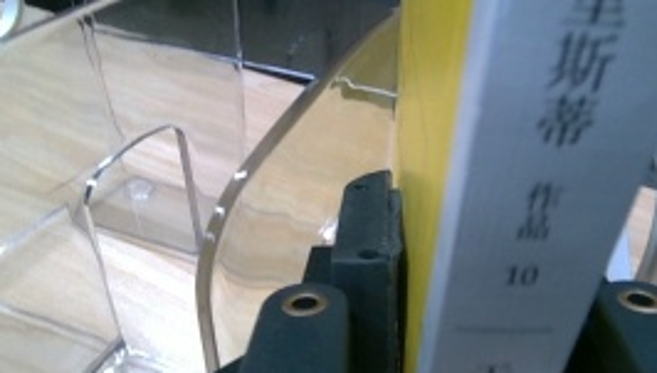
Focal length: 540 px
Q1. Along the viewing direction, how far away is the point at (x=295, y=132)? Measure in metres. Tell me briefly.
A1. I'd estimate 0.125 m.

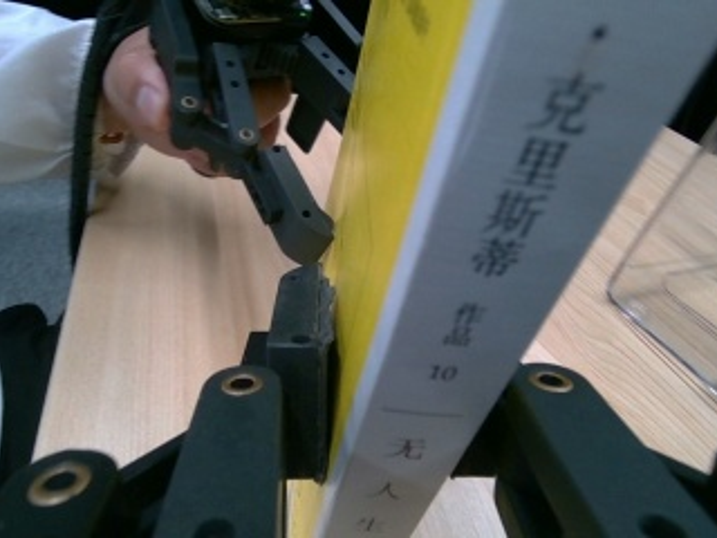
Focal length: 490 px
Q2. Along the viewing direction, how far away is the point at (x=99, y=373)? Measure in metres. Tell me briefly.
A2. I'd estimate 0.214 m.

